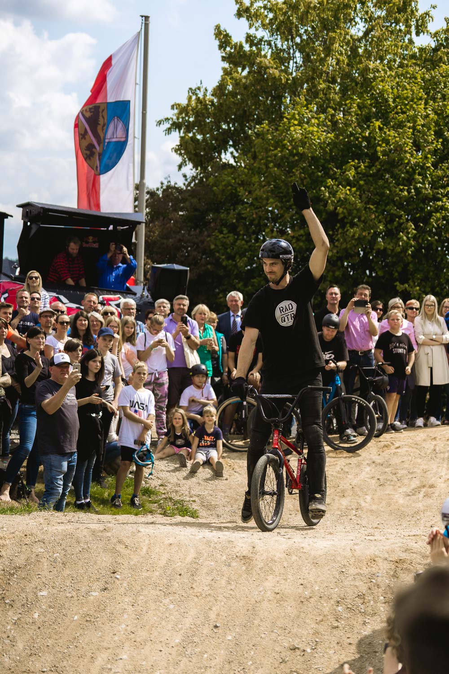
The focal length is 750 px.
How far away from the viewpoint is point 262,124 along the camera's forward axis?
85.9 feet

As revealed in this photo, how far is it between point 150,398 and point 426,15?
2635cm

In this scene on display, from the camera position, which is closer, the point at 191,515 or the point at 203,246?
the point at 191,515

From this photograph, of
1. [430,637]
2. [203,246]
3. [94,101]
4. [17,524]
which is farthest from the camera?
[203,246]

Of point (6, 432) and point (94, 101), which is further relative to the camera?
point (94, 101)

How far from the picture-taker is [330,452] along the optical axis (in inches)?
425

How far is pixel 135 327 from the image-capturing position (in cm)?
1071

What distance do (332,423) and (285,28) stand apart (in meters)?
21.9

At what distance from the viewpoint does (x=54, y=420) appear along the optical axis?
762cm

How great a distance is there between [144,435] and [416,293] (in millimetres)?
15049

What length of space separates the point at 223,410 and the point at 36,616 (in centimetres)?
648

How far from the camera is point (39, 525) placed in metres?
6.25

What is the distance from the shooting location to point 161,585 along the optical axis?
5.31m

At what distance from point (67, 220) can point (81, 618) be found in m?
10.0

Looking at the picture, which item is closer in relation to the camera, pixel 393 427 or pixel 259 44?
pixel 393 427

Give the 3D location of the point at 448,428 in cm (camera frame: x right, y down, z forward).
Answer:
(344, 140, 1152)

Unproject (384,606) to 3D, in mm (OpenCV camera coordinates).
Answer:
(1074, 1814, 5047)

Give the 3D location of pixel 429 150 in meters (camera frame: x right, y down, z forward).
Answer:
(6.19, -5.63, 22.64)

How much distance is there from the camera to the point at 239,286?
26.1m

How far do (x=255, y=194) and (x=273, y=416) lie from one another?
758 inches

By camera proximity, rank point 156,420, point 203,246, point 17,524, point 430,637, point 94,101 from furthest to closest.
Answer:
point 203,246, point 94,101, point 156,420, point 17,524, point 430,637

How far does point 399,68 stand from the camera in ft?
90.9

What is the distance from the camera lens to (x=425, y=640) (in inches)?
50.9
